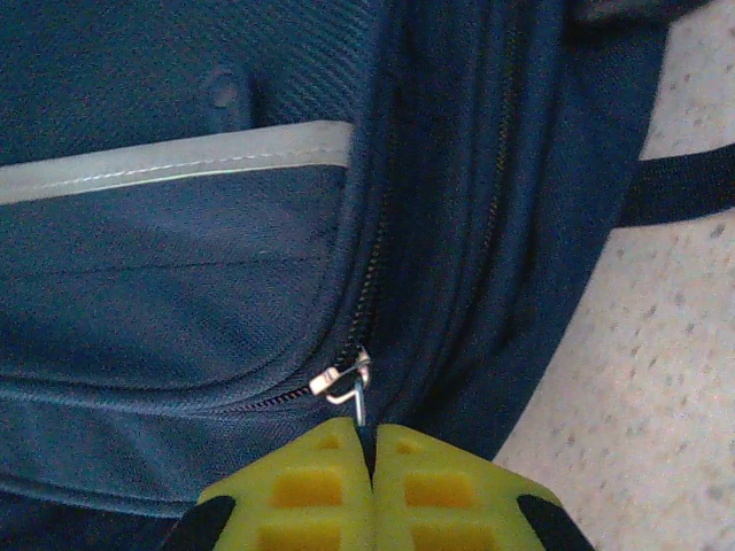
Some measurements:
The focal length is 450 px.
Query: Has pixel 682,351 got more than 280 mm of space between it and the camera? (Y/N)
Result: N
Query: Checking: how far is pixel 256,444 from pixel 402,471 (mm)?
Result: The distance from pixel 256,444 to pixel 402,471 is 71 mm.
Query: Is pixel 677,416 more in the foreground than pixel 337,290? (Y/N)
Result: N
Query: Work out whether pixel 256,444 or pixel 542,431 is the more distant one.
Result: Between pixel 256,444 and pixel 542,431, the greater distance from the camera belongs to pixel 542,431.
